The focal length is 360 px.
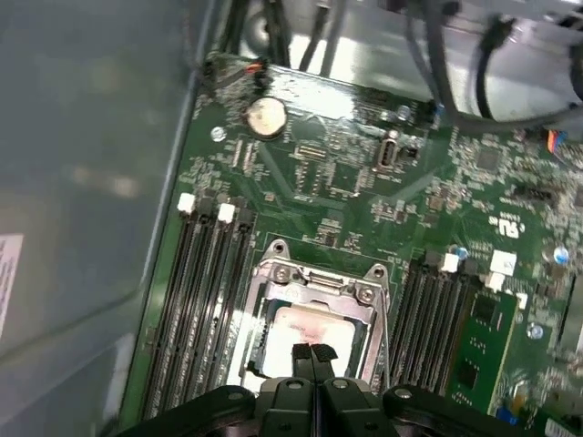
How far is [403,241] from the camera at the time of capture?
0.197 meters

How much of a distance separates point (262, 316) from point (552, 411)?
5.83 inches

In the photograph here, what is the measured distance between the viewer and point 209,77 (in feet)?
0.629

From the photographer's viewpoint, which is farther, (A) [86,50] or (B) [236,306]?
(B) [236,306]

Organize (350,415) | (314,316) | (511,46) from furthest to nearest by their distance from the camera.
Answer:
1. (511,46)
2. (314,316)
3. (350,415)

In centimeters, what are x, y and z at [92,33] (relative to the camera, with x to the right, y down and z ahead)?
(-5.4, -5.2, 9.7)

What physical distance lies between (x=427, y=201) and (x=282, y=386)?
0.131m

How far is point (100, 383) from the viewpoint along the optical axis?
0.570ft

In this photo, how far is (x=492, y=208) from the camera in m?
0.197

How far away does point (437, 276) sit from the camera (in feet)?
0.629

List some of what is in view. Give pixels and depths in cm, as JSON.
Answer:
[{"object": "cpu cover", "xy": [314, 273], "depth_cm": 19.0}]

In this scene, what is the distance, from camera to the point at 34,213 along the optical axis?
3.74 inches

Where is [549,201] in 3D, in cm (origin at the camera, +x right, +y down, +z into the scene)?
(14.4, -1.2, 19.8)

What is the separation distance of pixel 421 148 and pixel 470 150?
0.090ft

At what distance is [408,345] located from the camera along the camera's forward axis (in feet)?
0.640

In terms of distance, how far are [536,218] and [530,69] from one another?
0.089m

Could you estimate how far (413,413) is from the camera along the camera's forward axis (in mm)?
97
